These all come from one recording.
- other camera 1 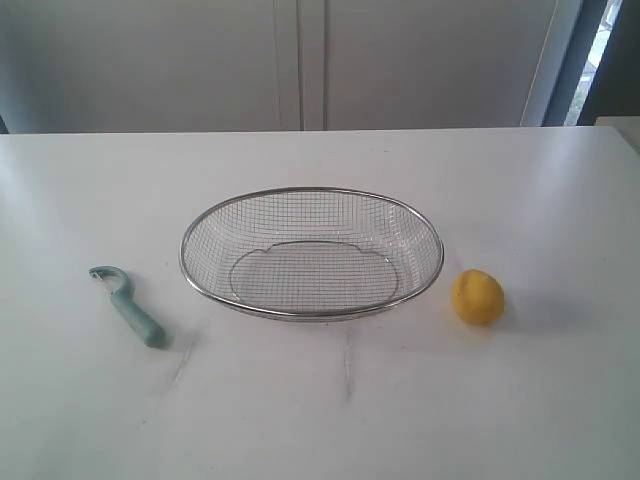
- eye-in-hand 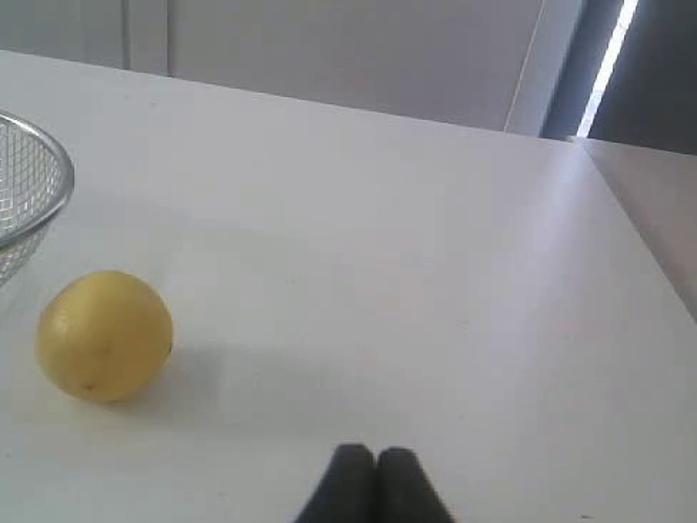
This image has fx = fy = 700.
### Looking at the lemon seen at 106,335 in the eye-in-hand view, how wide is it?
6.1 cm

